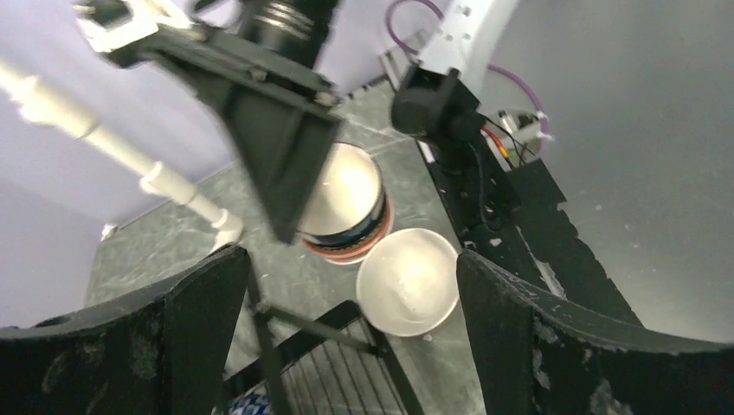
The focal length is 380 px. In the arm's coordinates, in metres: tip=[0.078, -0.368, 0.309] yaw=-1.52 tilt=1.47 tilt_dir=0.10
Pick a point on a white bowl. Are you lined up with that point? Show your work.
White bowl: pixel (407, 281)
Where the gripper would land, going straight down: (489, 371)
Offset right in the image ≈ -0.078 m
Offset up in the image ≈ 0.105 m
Image right, in the arm's axes = (cos(yaw), sin(yaw)) = (cos(-1.52), sin(-1.52)) = (0.051, -0.999)
Image up, in the arm's axes = (-sin(yaw), cos(yaw)) = (0.999, 0.051)
Move = offset right × image right + offset up × image up = -0.078 × (0.051, -0.999) + 0.105 × (0.999, 0.051) = (0.101, 0.083) m
New position = tip + move = (0.078, -0.368) + (0.101, 0.083) = (0.179, -0.285) m
Distance to move = √(0.101² + 0.083²) = 0.131 m
Lined up (within 0.02 m)? 0.131 ≥ 0.02, so no
